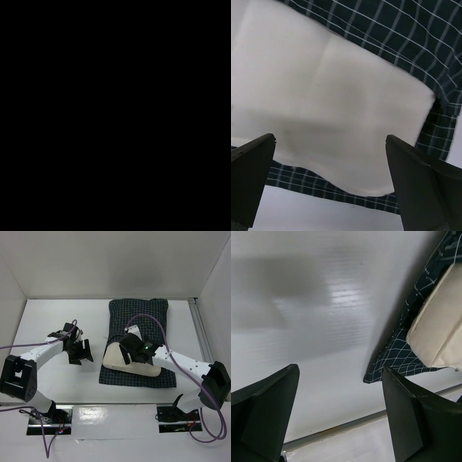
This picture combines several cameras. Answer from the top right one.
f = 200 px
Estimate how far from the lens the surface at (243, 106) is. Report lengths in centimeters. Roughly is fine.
21 cm.
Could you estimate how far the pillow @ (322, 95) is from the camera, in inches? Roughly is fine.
9 in.
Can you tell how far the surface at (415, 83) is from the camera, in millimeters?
255 mm.
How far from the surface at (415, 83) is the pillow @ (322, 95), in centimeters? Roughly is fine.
12 cm.
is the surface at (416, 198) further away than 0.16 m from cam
Nope.
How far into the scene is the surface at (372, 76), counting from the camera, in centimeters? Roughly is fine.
24 cm.
